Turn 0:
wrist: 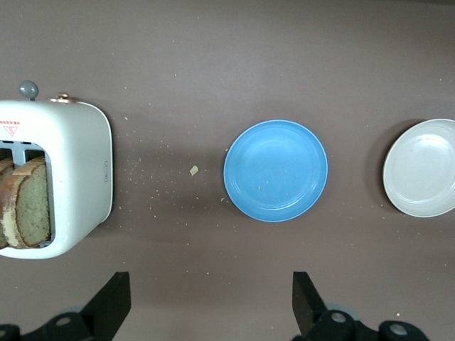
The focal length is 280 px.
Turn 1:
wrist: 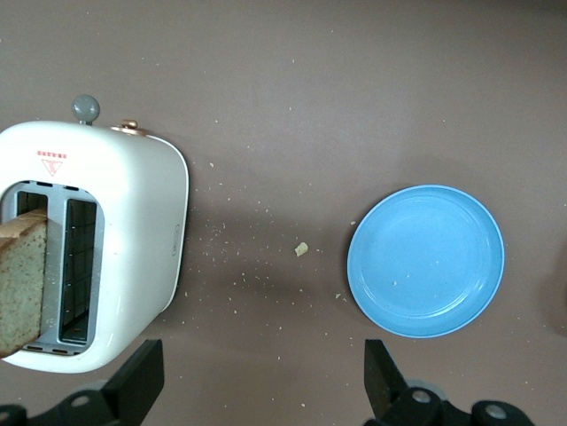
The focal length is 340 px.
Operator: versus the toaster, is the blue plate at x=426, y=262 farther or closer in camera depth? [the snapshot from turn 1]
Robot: Farther
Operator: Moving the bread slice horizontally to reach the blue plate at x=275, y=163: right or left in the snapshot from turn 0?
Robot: Right
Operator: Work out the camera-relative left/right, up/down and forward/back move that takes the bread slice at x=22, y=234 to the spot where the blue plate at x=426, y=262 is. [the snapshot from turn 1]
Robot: Right: 388 mm, down: 46 mm, forward: 188 mm
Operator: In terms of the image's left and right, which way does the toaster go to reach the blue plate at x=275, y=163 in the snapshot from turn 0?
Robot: Right
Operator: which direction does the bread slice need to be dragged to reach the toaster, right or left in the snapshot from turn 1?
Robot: Right
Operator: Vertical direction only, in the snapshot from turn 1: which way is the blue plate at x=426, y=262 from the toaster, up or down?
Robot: Down
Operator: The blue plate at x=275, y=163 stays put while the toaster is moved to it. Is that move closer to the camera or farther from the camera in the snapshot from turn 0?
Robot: Farther
